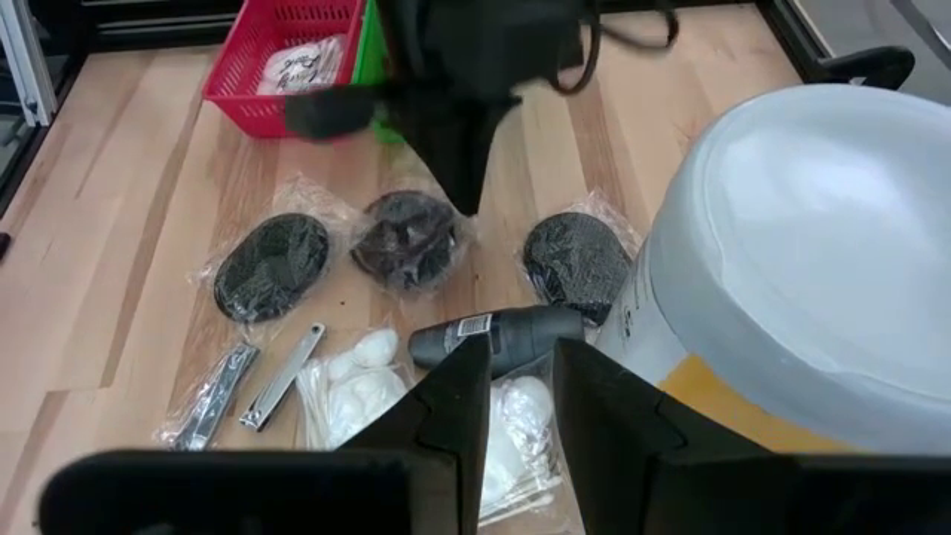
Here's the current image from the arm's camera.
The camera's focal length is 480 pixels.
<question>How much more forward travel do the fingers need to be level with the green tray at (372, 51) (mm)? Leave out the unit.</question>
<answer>380</answer>
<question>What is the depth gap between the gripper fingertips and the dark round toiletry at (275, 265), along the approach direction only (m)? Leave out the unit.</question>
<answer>0.245</answer>
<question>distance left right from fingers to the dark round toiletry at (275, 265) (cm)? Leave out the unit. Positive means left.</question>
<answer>16.3</answer>
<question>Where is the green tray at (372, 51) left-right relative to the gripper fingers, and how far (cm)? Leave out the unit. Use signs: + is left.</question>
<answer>10.6</answer>
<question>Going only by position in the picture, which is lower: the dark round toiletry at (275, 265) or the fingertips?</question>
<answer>the fingertips</answer>
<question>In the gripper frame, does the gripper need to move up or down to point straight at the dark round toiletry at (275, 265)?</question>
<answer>down</answer>
